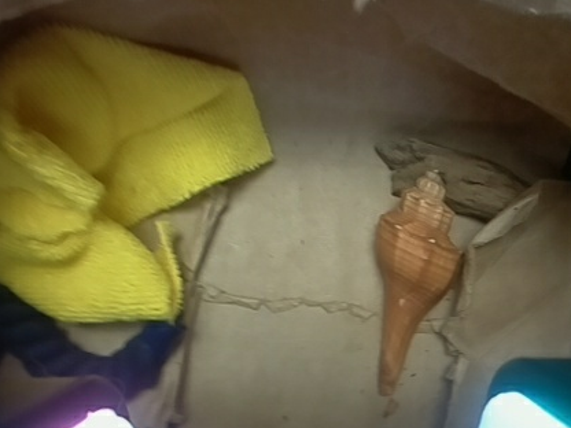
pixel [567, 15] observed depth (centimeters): 9.1
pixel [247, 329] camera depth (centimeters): 17.6
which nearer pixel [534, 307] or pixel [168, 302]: pixel [168, 302]
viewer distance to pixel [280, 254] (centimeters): 18.2
